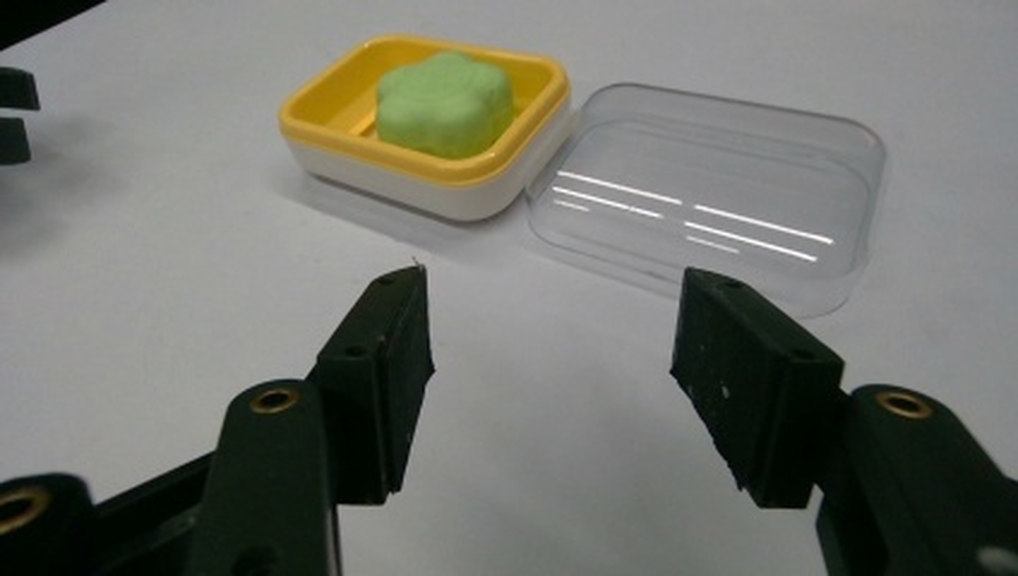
Not the length, the width: how wide is the yellow rectangular plastic dish at [464, 188]? [mm] Roughly is fine. 138
The green flower-shaped soap at [442, 94] from the yellow rectangular plastic dish at [464, 188], distance? [mm] Roughly is fine. 46
